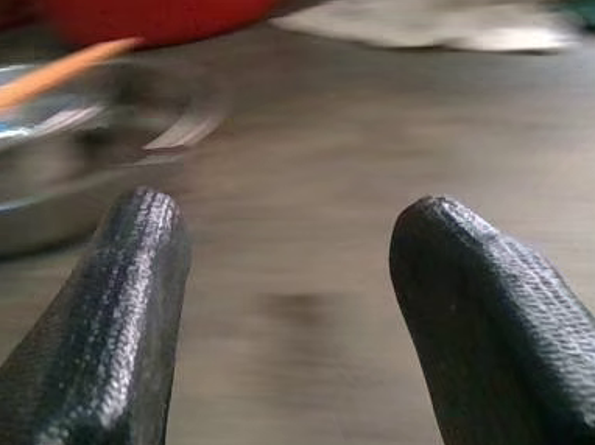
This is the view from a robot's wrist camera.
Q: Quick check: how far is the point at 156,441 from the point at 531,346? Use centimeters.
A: 4.0 centimeters
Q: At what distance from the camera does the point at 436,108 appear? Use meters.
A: 0.339 meters
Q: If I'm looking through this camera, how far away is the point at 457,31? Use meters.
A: 0.446 meters
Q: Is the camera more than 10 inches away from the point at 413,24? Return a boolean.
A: True
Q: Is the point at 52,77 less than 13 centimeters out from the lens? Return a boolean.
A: False
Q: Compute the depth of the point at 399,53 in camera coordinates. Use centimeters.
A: 43.4 centimeters
